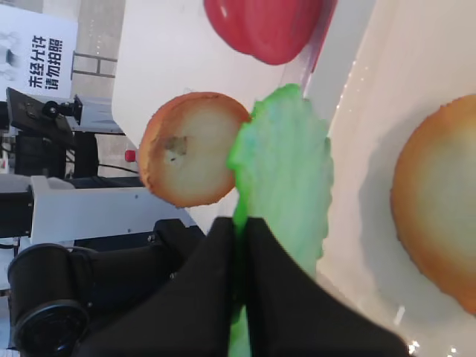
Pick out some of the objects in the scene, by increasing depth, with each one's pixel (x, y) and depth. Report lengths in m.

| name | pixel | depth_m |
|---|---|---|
| bread bun | [433, 190] | 0.177 |
| white tray | [415, 57] | 0.203 |
| red tomato | [274, 32] | 0.223 |
| bread bun | [185, 146] | 0.264 |
| white tray | [169, 49] | 0.449 |
| red button | [129, 155] | 0.941 |
| white paper sign | [36, 50] | 2.048 |

